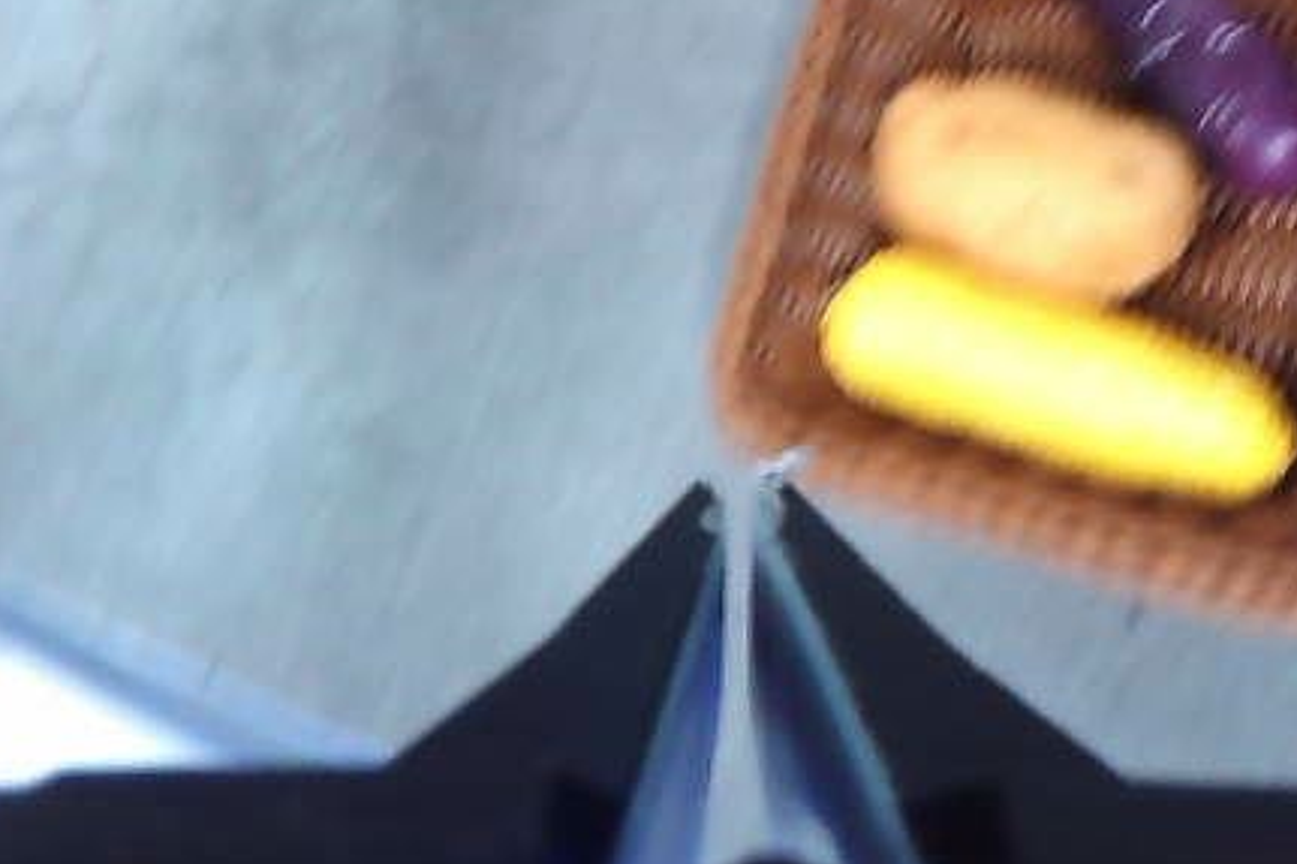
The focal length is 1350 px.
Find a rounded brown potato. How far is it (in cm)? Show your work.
Pixel: (1066, 194)
Edge pixels: (880, 131), (1191, 235)
Size in pixels = sqrt((1191 - 880)^2 + (235 - 131)^2) = 328 px
True size ≈ 9.1 cm
Depth = focal length * true size / size in pixels = 1350 * 9.1 / 328 = 37.5 cm
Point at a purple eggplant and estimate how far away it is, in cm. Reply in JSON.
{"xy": [1205, 64], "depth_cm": 37.3}
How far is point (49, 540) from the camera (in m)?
0.576
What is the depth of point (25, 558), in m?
0.579
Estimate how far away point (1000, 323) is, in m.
0.382
